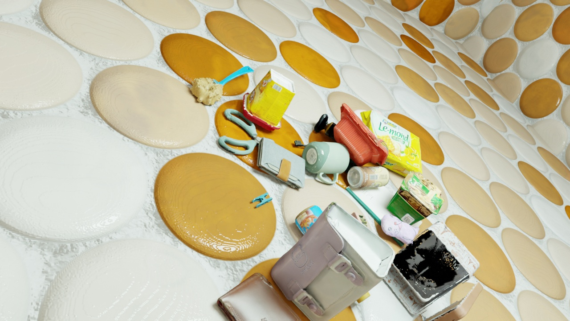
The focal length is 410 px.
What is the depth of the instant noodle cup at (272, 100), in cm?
107.8
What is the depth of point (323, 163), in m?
1.03
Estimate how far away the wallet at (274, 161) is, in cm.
99.6
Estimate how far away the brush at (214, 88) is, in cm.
110.8
